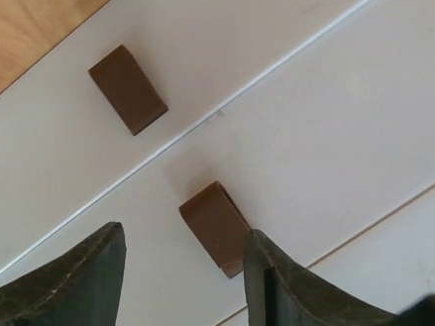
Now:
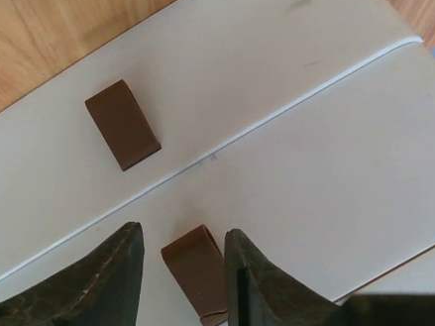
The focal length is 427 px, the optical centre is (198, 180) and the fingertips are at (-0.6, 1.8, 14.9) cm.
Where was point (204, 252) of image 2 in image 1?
[220, 207]
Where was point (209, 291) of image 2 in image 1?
[227, 244]
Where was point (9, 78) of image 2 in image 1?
[10, 55]
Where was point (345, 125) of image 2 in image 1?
[348, 68]
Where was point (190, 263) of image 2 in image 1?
[207, 218]
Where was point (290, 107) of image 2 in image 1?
[293, 55]
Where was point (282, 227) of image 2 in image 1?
[292, 176]
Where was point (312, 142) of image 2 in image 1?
[316, 89]
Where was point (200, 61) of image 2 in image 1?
[197, 17]
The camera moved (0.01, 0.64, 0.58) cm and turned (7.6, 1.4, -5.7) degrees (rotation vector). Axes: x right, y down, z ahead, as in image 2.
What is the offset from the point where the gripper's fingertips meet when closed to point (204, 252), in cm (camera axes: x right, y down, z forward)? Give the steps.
Match in image 1: (220, 207)
Lens distortion: small
Without the rotation = (220, 207) rotated by (-7.6, -1.4, 5.7) degrees = (204, 266)
Shift in y = 266 - 252 = 14 px
Pixels from centre = 266 - 180 = 86 px
Depth = (focal length · move down - pixels from centre · move ahead) / shift = (427 · 0.64 - 86 · 0.58) / 14 = (273.28 - 49.88) / 14 = 223.4 / 14 = 16.0 cm
Right of the camera = (x - centre x) · depth / focal length = (204 - 198) · 16.0 / 427 = 0.2 cm
Down from the camera = (y - centre y) · depth / focal length = (252 - 180) · 16.0 / 427 = 2.7 cm
From the fingertips = (right, down, depth) - fingertips = (0.2, 2.7, 16.0) - (-0.6, 1.8, 14.9) = (0.8, 0.9, 1.1) cm
Is that point where the fingertips would close? maybe
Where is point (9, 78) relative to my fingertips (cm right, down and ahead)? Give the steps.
Match in image 1: (10, 55)
Lens distortion: small, but the point shifts too little to triangulate reliably
Estimated depth ≈ 19.5 cm
Right of the camera = (x - centre x) · depth / focal length = (9 - 198) · 19.5 / 427 = -8.6 cm
Down from the camera = (y - centre y) · depth / focal length = (78 - 180) · 19.5 / 427 = -4.7 cm
From the fingertips = (right, down, depth) - fingertips = (-8.6, -4.7, 19.5) - (-0.6, 1.8, 14.9) = (-8.0, -6.5, 4.6) cm
Is that point where the fingertips would close? no
